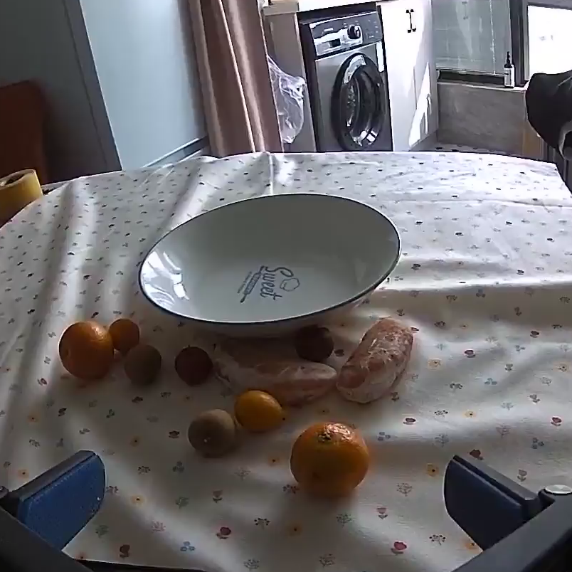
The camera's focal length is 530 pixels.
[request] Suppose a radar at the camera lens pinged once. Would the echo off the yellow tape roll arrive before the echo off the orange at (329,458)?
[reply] no
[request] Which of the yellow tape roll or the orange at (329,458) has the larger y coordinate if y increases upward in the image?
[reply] the yellow tape roll
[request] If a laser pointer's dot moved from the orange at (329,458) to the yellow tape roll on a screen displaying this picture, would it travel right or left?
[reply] left
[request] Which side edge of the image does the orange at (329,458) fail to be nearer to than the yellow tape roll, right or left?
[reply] left
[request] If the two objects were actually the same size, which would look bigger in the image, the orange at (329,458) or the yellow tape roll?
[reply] the orange
